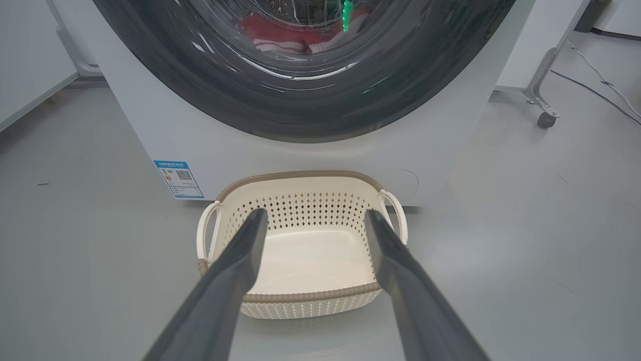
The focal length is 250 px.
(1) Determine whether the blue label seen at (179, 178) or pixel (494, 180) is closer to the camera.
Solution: the blue label seen at (179, 178)
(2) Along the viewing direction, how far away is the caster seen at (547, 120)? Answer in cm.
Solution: about 87.7 centimeters
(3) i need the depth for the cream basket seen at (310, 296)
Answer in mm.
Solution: about 294 millimeters
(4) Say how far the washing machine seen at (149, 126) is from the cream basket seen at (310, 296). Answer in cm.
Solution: about 38.6 centimeters
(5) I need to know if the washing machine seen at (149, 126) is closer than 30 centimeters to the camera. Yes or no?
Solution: no
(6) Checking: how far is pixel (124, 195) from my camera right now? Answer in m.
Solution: about 0.586 meters
